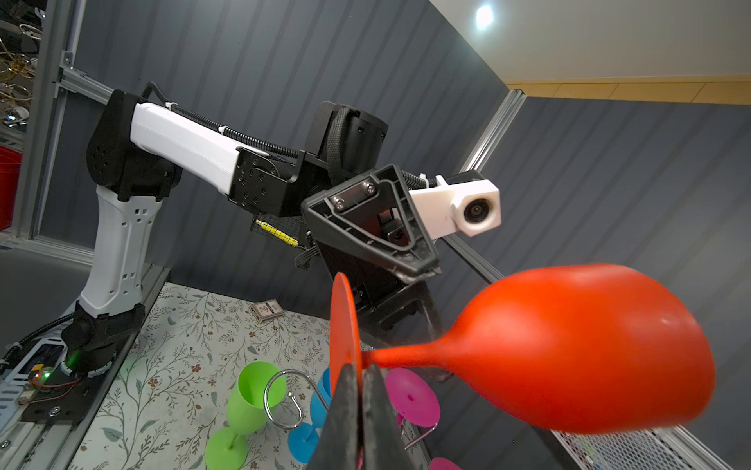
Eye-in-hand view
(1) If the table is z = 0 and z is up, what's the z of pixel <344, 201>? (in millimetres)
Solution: approx. 528 millimetres
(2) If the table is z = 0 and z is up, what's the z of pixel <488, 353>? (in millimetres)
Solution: approx. 514 millimetres
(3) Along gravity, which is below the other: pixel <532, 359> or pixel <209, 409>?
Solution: pixel <209, 409>
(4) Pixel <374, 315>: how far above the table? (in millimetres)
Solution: approx. 462 millimetres
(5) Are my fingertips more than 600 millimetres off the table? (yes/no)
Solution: no
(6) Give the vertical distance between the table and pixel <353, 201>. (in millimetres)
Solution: approx. 530 millimetres
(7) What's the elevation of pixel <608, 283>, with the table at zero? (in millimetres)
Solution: approx. 566 millimetres
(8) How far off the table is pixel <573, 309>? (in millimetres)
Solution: approx. 549 millimetres
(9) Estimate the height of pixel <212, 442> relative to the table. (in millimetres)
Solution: approx. 0 millimetres
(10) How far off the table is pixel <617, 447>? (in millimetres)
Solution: approx. 396 millimetres
